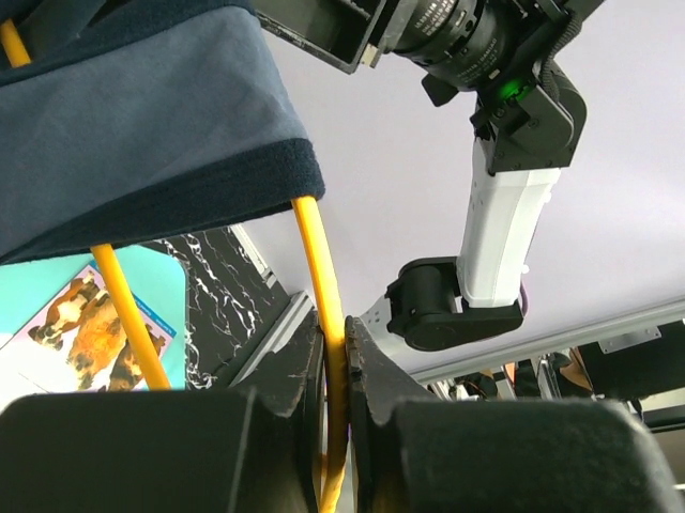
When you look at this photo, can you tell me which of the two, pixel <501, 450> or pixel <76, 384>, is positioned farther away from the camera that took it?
pixel <76, 384>
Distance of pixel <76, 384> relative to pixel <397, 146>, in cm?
61.4 cm
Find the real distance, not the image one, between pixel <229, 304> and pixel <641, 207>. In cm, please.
73.7 cm
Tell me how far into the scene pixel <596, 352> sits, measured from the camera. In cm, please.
89.9 cm
